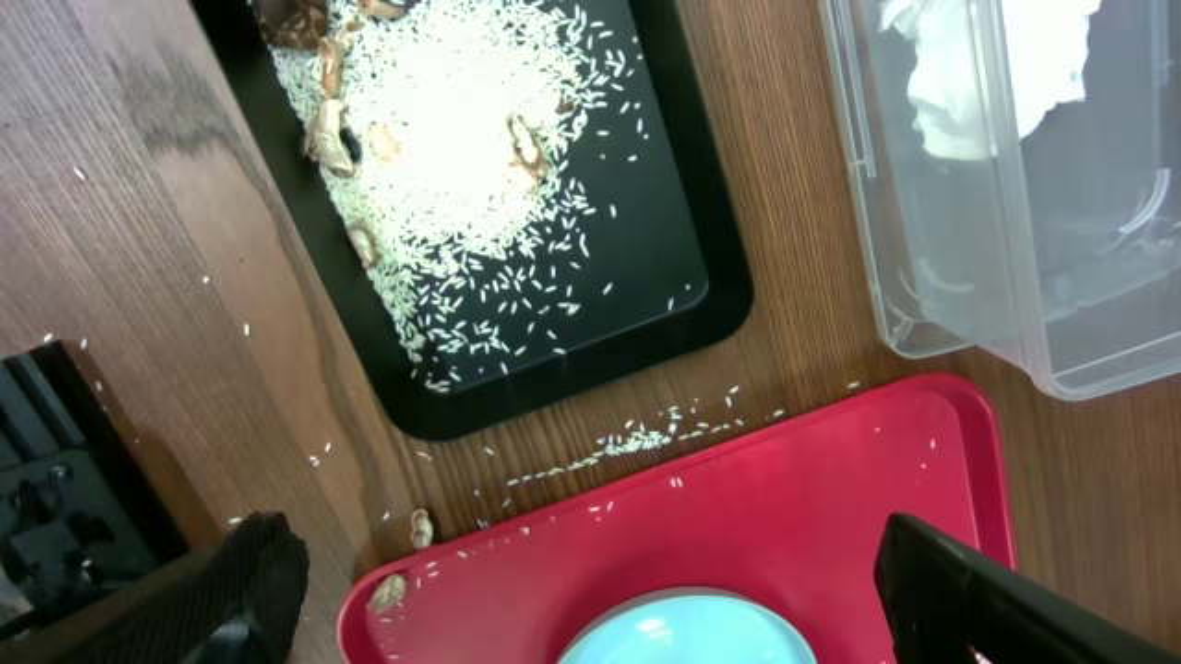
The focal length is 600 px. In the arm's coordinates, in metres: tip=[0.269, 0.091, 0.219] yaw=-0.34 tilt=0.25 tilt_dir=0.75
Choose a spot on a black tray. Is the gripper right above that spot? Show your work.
Black tray: pixel (667, 249)
Spot straight below the gripper: (539, 295)
Offset right in the image: about 0.068 m
Offset up in the image: about 0.025 m
Image right, in the arm's axes = (cos(yaw), sin(yaw)) = (cos(-0.34), sin(-0.34)) = (0.943, -0.333)
Image up, in the arm's axes = (-sin(yaw), cos(yaw)) = (0.333, 0.943)
Move = offset right * image right + offset up * image up = 0.068 * (0.943, -0.333) + 0.025 * (0.333, 0.943) = (0.072, 0.001) m
Goal = tip + move = (0.269, 0.091) + (0.072, 0.001) = (0.341, 0.092) m
Distance to move = sqrt(0.072^2 + 0.001^2) = 0.072 m
Lined up (within 0.02 m)? 0.072 >= 0.02, so no
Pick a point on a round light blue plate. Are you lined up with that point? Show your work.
Round light blue plate: pixel (691, 628)
Spot straight below the gripper: (539, 295)
Offset right in the image: about 0.091 m
Offset up in the image: about -0.211 m
Image right, in the arm's axes = (cos(yaw), sin(yaw)) = (cos(-0.34), sin(-0.34)) = (0.943, -0.333)
Image up, in the arm's axes = (-sin(yaw), cos(yaw)) = (0.333, 0.943)
Move = offset right * image right + offset up * image up = 0.091 * (0.943, -0.333) + (-0.211) * (0.333, 0.943) = (0.016, -0.229) m
Goal = tip + move = (0.269, 0.091) + (0.016, -0.229) = (0.285, -0.138) m
Distance to move = sqrt(0.016^2 + (-0.229)^2) = 0.230 m
Lined up (within 0.02 m)? 0.230 >= 0.02, so no
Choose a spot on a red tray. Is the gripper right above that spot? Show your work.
Red tray: pixel (751, 519)
Spot straight below the gripper: (539, 295)
Offset right in the image: about 0.128 m
Offset up in the image: about -0.141 m
Image right, in the arm's axes = (cos(yaw), sin(yaw)) = (cos(-0.34), sin(-0.34)) = (0.943, -0.333)
Image up, in the arm's axes = (-sin(yaw), cos(yaw)) = (0.333, 0.943)
Move = offset right * image right + offset up * image up = 0.128 * (0.943, -0.333) + (-0.141) * (0.333, 0.943) = (0.074, -0.176) m
Goal = tip + move = (0.269, 0.091) + (0.074, -0.176) = (0.343, -0.085) m
Distance to move = sqrt(0.074^2 + (-0.176)^2) = 0.191 m
Lined up (within 0.02 m)? 0.191 >= 0.02, so no
